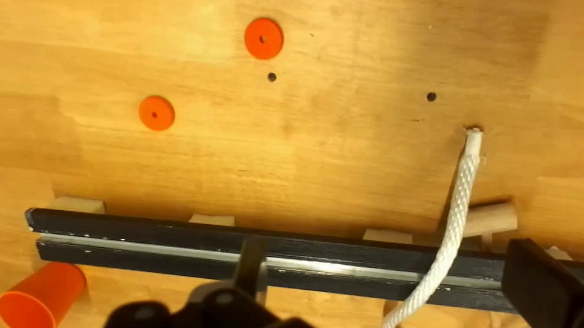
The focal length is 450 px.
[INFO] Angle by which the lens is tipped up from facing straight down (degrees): 25
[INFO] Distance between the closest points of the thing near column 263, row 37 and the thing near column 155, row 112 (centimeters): 10.9
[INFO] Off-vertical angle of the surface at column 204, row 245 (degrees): 86
